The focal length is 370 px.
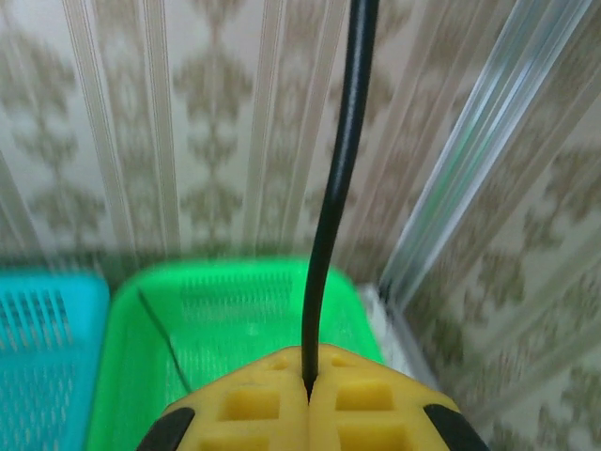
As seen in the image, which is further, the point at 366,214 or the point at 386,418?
the point at 366,214

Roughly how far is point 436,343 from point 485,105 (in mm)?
327

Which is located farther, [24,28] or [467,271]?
[467,271]

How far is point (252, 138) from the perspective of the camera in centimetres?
36.2

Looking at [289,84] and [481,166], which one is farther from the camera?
[481,166]

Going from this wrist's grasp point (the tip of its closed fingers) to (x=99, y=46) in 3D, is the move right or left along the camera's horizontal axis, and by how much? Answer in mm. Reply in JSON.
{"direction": "left", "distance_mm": 157}

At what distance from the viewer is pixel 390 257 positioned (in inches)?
22.02

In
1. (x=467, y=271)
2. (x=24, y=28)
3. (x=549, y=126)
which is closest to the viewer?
(x=24, y=28)

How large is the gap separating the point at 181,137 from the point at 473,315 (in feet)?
1.286

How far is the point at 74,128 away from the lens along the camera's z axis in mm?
313

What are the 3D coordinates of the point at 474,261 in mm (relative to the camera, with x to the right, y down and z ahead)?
(208, 44, 444)

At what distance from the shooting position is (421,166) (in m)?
0.444

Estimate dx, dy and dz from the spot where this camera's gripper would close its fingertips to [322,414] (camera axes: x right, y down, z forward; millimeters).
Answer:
(2, -3, -31)

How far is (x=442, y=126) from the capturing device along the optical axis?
1.343 ft

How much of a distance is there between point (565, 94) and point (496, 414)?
350 millimetres

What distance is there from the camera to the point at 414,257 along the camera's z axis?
1.749 feet

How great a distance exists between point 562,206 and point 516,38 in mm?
163

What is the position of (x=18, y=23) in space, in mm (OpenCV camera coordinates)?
(-199, -141, 254)

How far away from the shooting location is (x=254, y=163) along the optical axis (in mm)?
383

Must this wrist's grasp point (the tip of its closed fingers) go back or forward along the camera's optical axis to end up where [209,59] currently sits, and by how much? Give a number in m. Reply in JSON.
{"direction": "forward", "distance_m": 0.209}

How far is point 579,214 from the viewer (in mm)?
321

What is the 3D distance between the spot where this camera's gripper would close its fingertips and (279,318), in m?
0.401

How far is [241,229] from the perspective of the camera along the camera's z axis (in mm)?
445

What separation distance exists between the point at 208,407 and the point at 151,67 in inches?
11.82

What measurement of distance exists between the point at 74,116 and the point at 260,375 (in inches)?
12.60

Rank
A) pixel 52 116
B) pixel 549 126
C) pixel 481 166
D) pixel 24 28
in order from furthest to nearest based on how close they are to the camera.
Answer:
pixel 481 166 → pixel 549 126 → pixel 52 116 → pixel 24 28

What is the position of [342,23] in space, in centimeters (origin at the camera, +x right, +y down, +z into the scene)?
(3.3, -17.0, 30.9)
